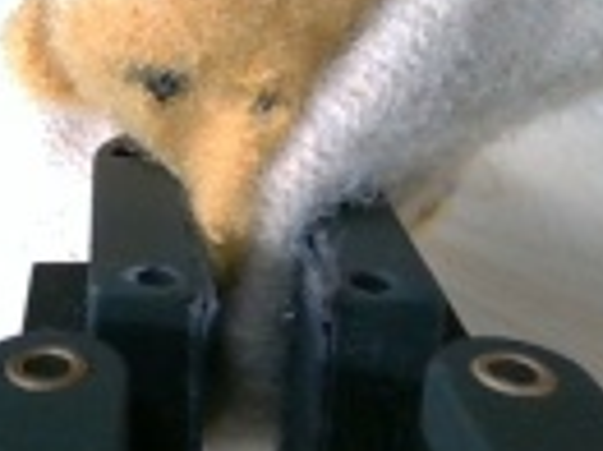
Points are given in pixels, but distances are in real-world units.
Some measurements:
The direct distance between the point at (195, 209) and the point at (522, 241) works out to 7.0 inches.
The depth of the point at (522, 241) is 10.3 inches.
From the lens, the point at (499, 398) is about 2.7 inches away.
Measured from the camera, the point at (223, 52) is 3.5 inches away.
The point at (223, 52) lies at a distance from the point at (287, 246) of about 0.7 inches.
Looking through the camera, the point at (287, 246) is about 3.7 inches away.
